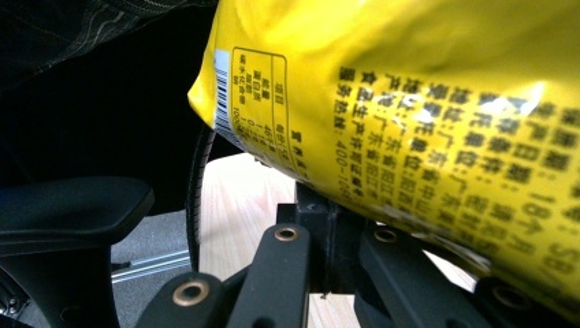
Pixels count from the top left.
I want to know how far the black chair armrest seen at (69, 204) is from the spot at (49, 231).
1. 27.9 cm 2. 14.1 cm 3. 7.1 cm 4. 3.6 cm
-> 4. 3.6 cm
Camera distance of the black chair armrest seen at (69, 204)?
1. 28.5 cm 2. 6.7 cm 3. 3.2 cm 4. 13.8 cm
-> 1. 28.5 cm
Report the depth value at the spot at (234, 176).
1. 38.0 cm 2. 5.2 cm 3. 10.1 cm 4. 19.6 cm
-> 1. 38.0 cm
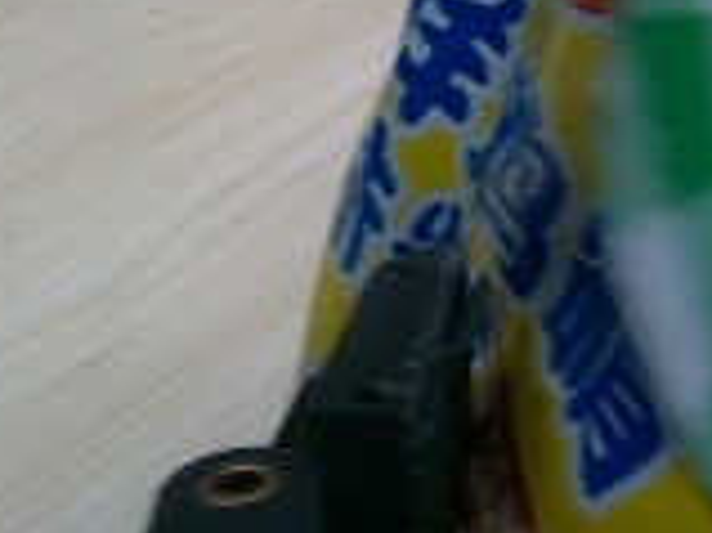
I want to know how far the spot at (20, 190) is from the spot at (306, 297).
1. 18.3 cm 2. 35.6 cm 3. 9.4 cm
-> 3. 9.4 cm
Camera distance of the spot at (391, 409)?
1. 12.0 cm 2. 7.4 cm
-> 2. 7.4 cm
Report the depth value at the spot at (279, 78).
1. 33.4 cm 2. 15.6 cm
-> 1. 33.4 cm
